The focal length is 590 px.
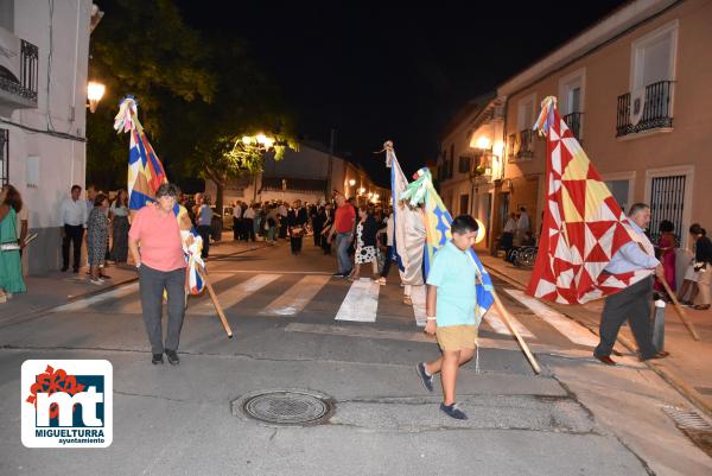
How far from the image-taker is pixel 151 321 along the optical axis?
19.0 feet

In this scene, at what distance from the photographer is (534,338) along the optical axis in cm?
786

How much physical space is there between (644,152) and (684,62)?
2.21m

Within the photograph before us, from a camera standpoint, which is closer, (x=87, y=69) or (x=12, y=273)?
(x=12, y=273)

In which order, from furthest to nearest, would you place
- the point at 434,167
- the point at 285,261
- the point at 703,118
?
the point at 434,167 > the point at 285,261 > the point at 703,118

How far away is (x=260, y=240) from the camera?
84.0 ft

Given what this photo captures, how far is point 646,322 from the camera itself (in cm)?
681

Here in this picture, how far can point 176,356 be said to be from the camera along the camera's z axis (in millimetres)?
5836

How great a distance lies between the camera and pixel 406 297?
9.88m

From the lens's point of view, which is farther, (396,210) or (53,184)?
(53,184)

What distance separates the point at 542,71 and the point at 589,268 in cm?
1473

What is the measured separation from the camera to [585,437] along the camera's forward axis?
14.5 ft

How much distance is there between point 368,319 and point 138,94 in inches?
621

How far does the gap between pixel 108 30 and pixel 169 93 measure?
5627 mm

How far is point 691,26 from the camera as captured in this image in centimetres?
1238

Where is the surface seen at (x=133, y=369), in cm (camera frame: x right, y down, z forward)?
(-210, 125, 557)

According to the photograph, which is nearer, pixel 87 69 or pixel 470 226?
pixel 470 226

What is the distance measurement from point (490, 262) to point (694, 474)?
15480 mm

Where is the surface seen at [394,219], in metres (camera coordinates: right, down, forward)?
(0.60, -0.30, 9.22)

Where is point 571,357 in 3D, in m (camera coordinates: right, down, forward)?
(2.51, 1.40, 6.87)

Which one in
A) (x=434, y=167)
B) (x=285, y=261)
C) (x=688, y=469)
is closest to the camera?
(x=688, y=469)

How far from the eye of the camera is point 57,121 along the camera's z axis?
1246cm

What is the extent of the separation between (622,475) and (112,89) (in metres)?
20.7
